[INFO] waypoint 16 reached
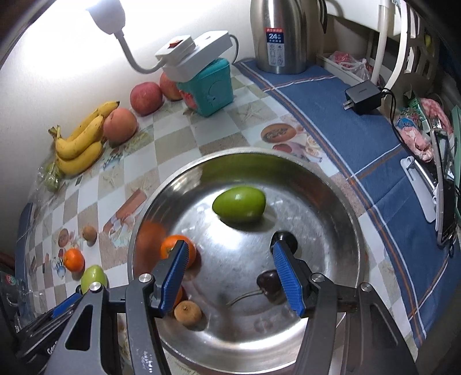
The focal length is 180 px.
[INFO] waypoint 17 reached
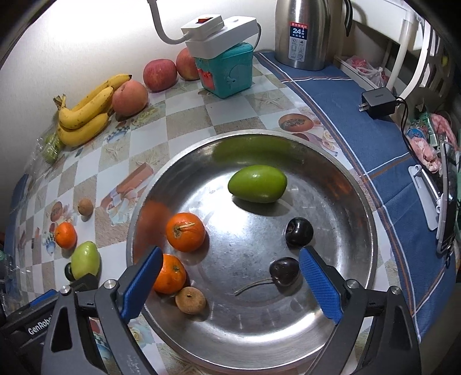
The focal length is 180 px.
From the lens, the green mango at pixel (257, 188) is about 6.1 inches away.
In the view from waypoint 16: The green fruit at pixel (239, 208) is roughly 1.4 inches across.
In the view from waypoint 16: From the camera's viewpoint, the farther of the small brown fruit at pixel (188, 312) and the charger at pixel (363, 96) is the charger.
